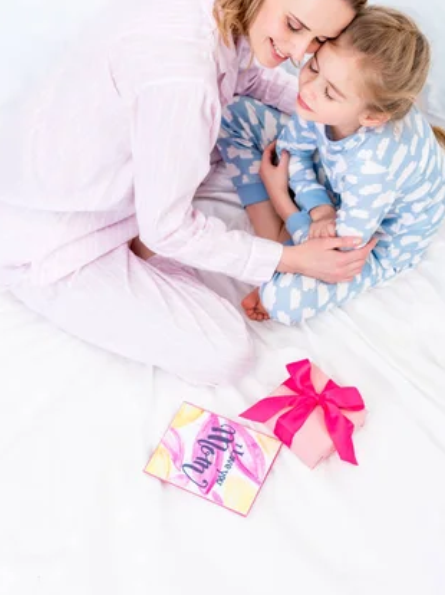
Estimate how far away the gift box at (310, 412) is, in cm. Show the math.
Edges: (264, 398), (356, 465)
Actual span ≈ 16.6 cm
Span in the image = √((356 − 264)² + (465 − 398)²) = 114 px
Focal length ≈ 830 px
Distance from the camera = focal length × actual span / span in the image = 830 × 16.6 / 114 = 120.9 cm
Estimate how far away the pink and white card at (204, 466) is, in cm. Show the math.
Edges: (162, 435), (266, 479)
Actual span ≈ 16.1 cm
Span in the image = √((266 − 162)² + (479 − 435)²) = 113 px
Distance from the camera = focal length × actual span / span in the image = 830 × 16.1 / 113 = 118.3 cm
